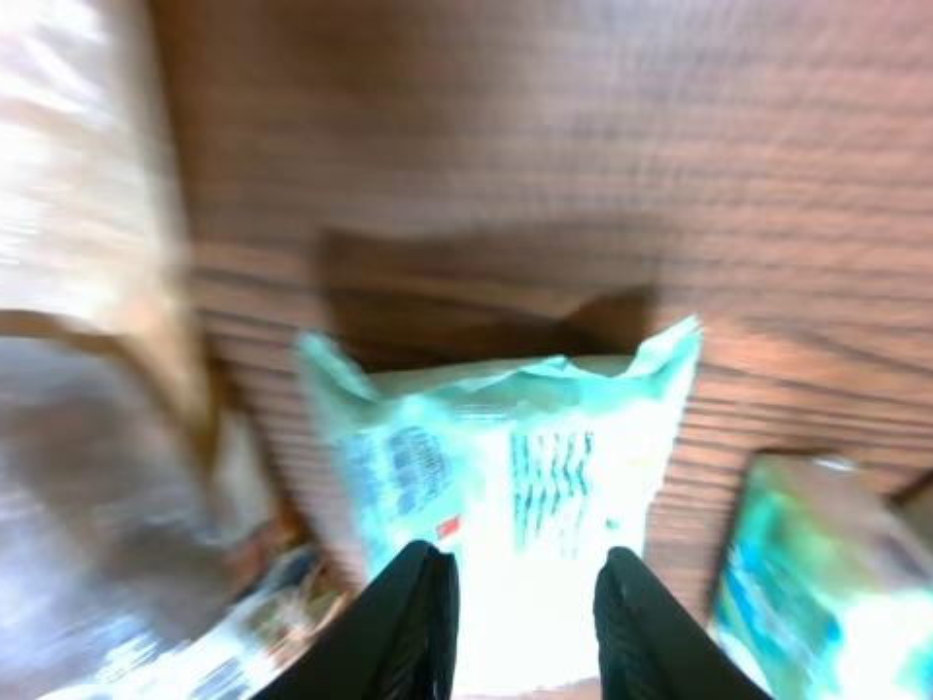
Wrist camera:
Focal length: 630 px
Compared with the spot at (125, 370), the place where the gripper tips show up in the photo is lower.
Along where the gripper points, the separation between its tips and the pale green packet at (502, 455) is 0.033 meters.
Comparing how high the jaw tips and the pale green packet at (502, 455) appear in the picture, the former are lower.
